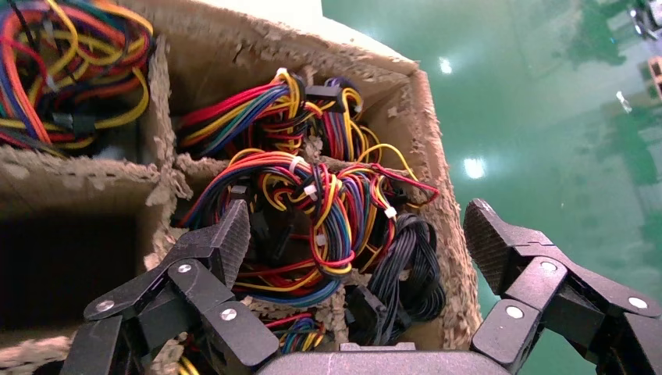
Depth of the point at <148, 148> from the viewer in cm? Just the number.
19.0
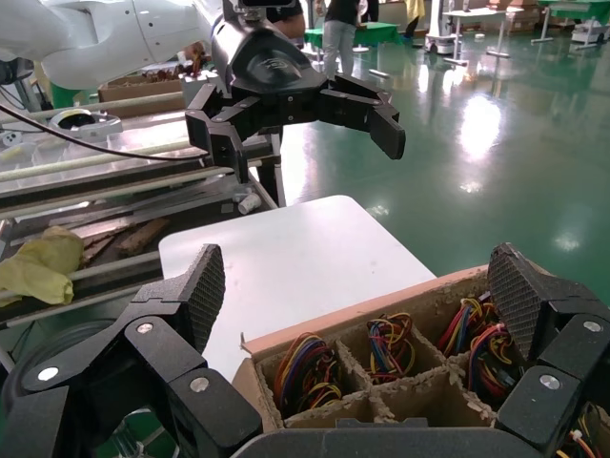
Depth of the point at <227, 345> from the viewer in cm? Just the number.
80.4
